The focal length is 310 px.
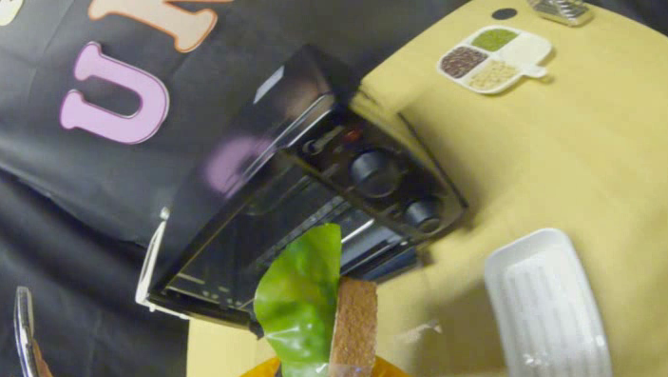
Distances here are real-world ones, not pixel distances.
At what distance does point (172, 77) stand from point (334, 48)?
35.9 cm

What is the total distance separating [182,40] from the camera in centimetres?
52.9

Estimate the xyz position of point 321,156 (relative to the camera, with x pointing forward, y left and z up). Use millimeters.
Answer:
(204, 8, 24)

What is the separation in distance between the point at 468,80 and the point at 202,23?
0.511 m

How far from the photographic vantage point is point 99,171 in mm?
716

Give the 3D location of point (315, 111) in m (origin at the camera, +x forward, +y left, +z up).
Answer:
(0.193, 0.011, 0.056)

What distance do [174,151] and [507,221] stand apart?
76.4cm

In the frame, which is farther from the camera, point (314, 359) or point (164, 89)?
point (164, 89)

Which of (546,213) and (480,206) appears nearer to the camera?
(546,213)

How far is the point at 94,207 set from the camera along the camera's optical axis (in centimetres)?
79.0

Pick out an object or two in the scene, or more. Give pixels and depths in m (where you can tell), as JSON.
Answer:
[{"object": "yellow table", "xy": [659, 164]}, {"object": "white ridged tray", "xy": [545, 326], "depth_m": 0.178}, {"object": "big glossy green lettuce leaf", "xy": [300, 307], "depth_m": 0.105}, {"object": "sandwich", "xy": [327, 335], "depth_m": 0.099}, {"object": "toaster oven", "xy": [298, 192]}]

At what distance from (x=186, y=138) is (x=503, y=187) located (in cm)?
70.6

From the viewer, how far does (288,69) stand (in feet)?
1.067

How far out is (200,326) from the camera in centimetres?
56.3

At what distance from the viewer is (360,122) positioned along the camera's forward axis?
0.634 ft

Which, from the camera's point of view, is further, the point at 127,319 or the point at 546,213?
the point at 127,319

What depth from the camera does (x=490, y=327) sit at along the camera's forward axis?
0.212 metres

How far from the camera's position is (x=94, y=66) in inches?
19.94
